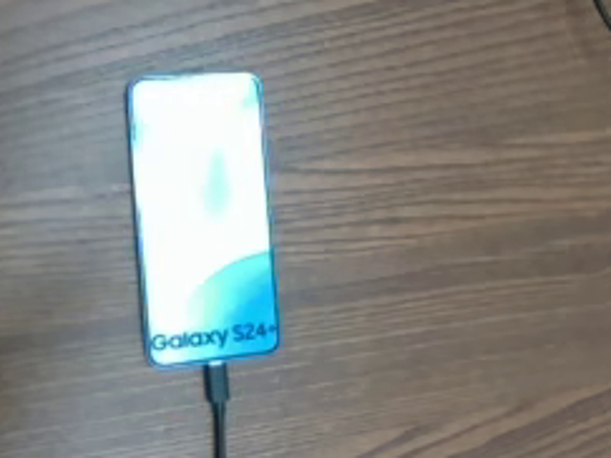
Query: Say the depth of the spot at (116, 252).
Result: That's 0.443 m.
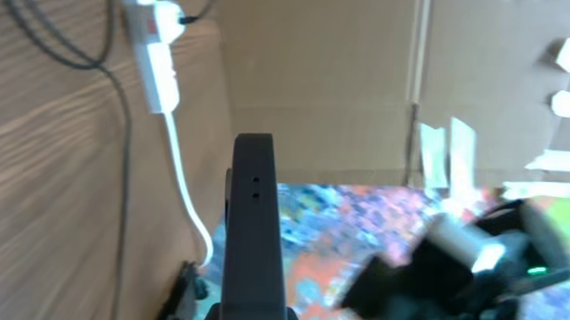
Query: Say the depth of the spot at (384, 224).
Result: That's 1.111 m.
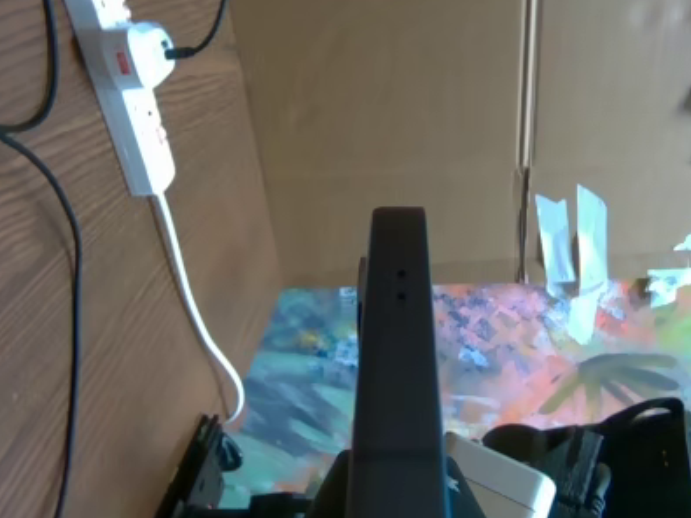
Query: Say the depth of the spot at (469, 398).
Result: That's 1.167 m.
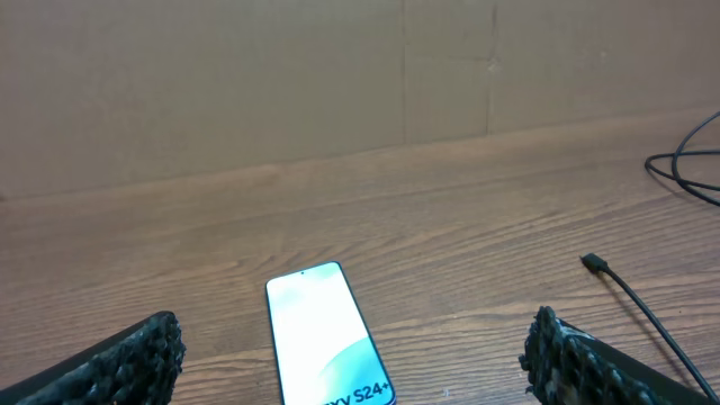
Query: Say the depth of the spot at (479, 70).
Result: That's 0.590 m.
